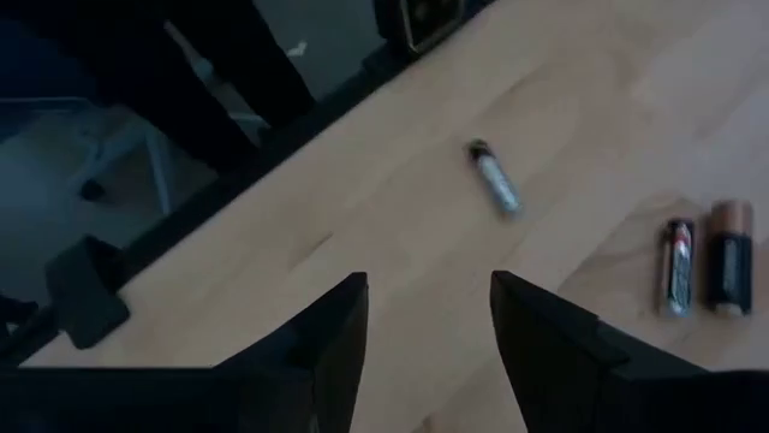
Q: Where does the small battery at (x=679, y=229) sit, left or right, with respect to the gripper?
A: right
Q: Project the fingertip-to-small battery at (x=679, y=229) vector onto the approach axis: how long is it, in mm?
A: 62 mm
